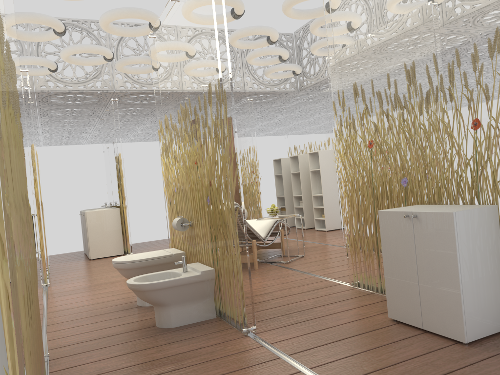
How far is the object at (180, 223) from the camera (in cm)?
372.6
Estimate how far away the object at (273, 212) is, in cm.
542.2
